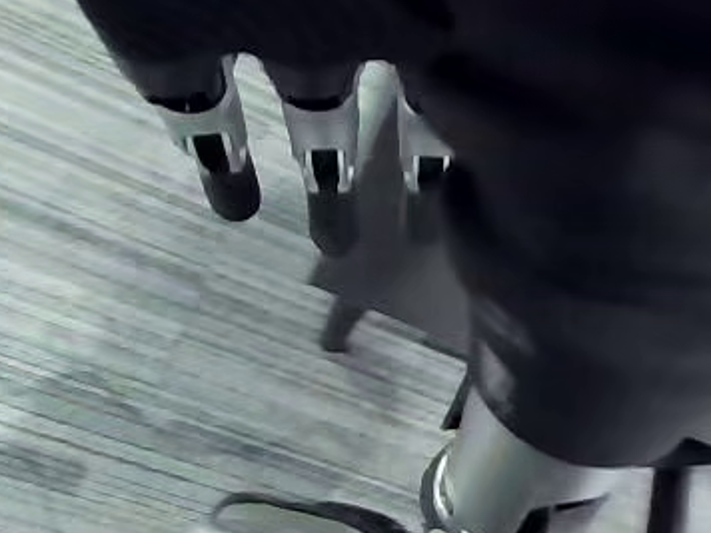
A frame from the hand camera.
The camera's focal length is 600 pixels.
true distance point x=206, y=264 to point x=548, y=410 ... 53.0 cm.
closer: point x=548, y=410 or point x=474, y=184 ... Point x=474, y=184.
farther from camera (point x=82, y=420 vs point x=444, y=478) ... Point x=82, y=420.
